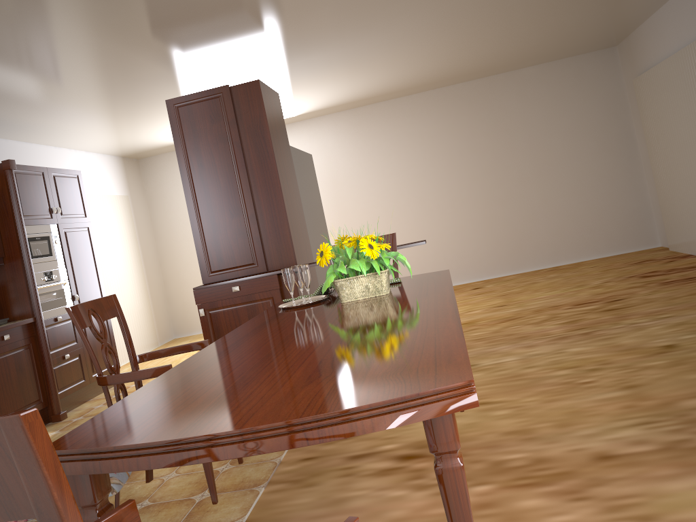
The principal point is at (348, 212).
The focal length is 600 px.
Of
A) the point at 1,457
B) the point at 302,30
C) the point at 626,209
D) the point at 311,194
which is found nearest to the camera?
the point at 1,457

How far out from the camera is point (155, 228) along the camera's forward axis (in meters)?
8.08

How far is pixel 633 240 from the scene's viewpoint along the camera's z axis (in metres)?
7.21

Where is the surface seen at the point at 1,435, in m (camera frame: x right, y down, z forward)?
(-0.25, 0.16, 0.44)

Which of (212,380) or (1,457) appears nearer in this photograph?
(1,457)

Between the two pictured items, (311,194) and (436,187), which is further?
(436,187)

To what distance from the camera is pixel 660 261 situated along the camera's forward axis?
612 centimetres

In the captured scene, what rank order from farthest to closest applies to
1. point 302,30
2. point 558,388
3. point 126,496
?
point 302,30
point 558,388
point 126,496

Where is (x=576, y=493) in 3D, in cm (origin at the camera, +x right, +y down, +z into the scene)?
(76, 93, 199)

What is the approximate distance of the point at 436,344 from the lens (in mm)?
1176

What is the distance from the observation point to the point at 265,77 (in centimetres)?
533

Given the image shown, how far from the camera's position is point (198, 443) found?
0.91m

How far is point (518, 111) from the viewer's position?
24.2 feet

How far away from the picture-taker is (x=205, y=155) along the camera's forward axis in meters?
4.44

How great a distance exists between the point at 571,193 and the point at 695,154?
6.02ft

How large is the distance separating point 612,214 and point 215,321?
514 centimetres

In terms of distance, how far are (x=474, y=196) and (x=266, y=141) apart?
3773 mm

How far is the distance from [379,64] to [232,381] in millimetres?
4875

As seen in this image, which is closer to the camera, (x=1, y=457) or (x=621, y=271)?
(x=1, y=457)

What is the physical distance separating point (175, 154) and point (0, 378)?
4.32 meters

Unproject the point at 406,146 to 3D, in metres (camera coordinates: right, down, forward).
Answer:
(0.73, -0.84, 7.58)

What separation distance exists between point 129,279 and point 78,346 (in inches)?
86.5

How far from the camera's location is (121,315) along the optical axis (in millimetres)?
2366
